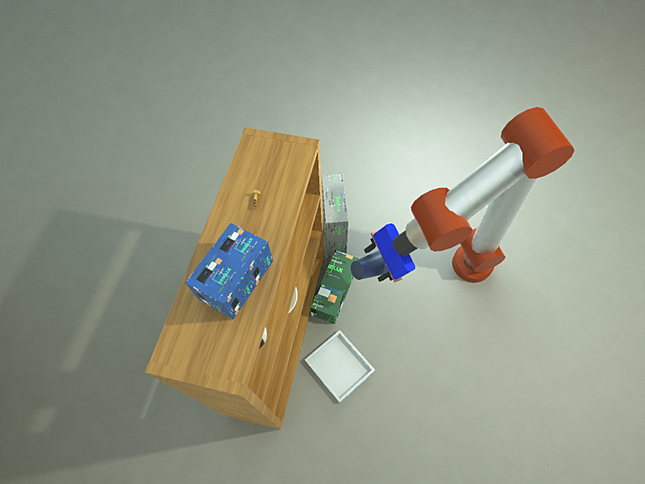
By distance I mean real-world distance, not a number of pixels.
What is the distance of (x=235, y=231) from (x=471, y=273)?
813mm

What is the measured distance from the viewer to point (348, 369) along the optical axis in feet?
3.899

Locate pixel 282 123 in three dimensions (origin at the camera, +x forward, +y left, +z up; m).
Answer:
(1.604, 0.145, 0.428)

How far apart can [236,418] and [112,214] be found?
0.776 metres

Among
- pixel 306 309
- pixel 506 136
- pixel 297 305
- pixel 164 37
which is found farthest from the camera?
pixel 164 37

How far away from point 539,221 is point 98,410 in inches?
54.47

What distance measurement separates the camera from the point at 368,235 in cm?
138.0

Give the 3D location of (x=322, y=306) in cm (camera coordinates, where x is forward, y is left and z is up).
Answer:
(120.3, 0.1, -17.6)

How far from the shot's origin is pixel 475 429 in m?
1.114

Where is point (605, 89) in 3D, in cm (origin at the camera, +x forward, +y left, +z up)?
(164.5, -105.0, 56.8)

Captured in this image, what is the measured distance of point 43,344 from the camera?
4.081 feet

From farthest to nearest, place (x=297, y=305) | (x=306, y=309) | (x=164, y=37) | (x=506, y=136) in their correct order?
(x=164, y=37) → (x=306, y=309) → (x=297, y=305) → (x=506, y=136)

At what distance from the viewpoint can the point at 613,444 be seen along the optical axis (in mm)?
1091

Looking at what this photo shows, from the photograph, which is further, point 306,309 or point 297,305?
point 306,309

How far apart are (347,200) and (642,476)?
104.8 cm

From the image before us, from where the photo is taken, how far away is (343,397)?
114.0cm

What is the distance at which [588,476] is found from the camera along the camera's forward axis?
1.060 metres

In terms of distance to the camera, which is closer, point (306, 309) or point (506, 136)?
point (506, 136)

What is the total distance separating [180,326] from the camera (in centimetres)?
70.6

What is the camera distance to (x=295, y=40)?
5.942 feet

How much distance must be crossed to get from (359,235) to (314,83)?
68.2 centimetres

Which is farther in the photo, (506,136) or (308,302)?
(308,302)

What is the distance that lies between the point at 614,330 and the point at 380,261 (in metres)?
0.717
